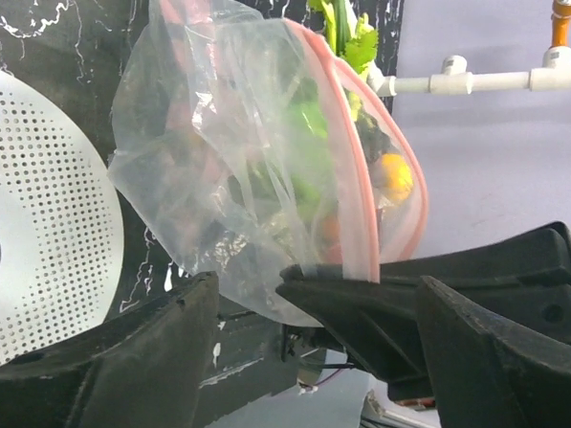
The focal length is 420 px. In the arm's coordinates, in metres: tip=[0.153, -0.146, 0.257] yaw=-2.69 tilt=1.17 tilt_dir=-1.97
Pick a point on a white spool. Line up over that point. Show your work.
White spool: at (19, 210)
Going straight down, the gripper lands at: (43, 229)
Error right in the image ≈ -0.010 m
Error up in the image ≈ 0.013 m
Image right, in the arm's axes = (cos(yaw), sin(yaw)) = (cos(-2.69), sin(-2.69)) = (-0.900, -0.436)
Image up, in the arm's axes = (-sin(yaw), cos(yaw)) = (0.436, -0.900)
Move = error right × image right + error up × image up = -0.010 × (-0.900, -0.436) + 0.013 × (0.436, -0.900) = (0.015, -0.007) m
Goal = tip + move = (0.153, -0.146) + (0.015, -0.007) = (0.168, -0.153) m
Length of the move = √(0.015² + (-0.007)²) = 0.017 m
Lined up already (within 0.02 m)? 0.017 < 0.02, so yes
